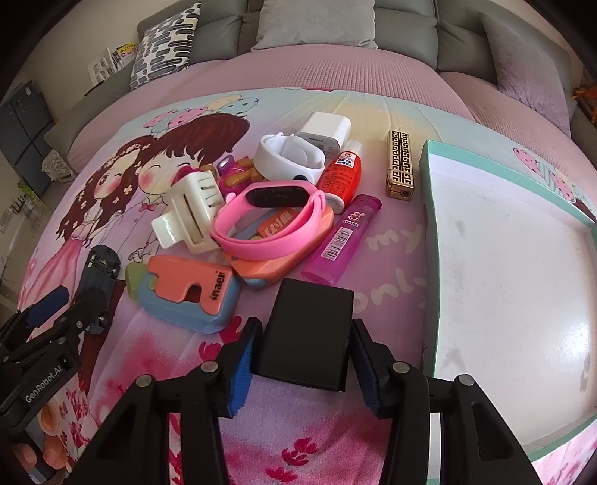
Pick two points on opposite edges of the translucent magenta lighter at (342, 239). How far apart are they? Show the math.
Physical size: about 1.8 cm
Endpoints: (330, 231), (356, 249)
Size in pixels = sqrt((356 - 330)^2 + (249 - 231)^2) = 32 px
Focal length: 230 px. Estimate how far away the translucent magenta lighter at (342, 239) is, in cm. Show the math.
Distance from the camera = focal length * physical size / size in pixels = 230 * 1.8 / 32 = 12.9 cm
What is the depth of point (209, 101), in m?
0.286
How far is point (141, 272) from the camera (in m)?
0.137
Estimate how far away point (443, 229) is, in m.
0.142
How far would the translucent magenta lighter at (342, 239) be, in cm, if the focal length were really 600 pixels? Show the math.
Distance from the camera = focal length * physical size / size in pixels = 600 * 1.8 / 32 = 33.8 cm
